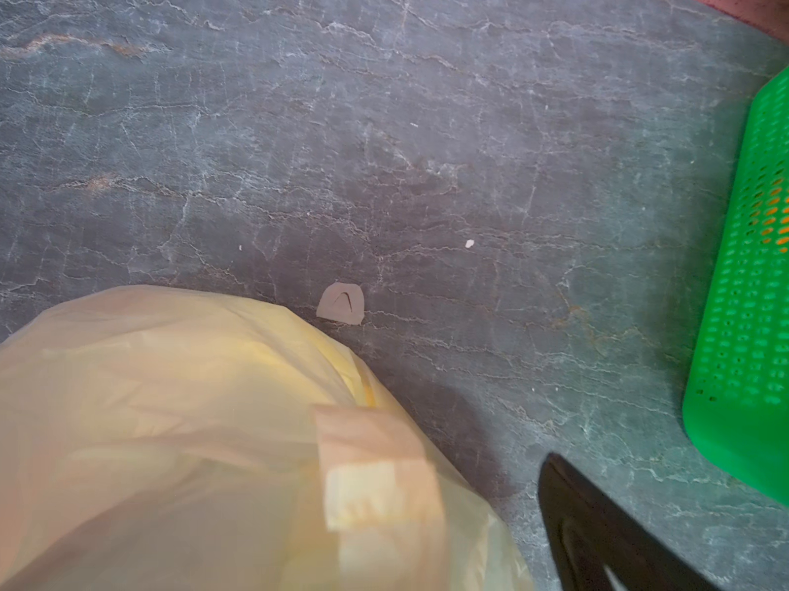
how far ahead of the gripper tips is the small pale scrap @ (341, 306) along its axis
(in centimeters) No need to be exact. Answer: 15 cm
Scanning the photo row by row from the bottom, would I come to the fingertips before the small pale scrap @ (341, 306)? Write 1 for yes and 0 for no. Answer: 1
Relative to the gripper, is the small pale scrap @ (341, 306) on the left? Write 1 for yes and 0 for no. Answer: 1
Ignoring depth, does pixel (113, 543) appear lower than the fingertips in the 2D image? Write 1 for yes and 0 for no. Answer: 1
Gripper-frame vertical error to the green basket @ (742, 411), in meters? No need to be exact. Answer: Down: 0.07 m
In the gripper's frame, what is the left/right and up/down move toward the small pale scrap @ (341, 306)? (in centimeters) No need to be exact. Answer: Left: 2 cm, down: 3 cm
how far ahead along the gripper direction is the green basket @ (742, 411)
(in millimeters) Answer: 84 mm
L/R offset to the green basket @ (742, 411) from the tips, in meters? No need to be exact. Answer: Right: 0.23 m
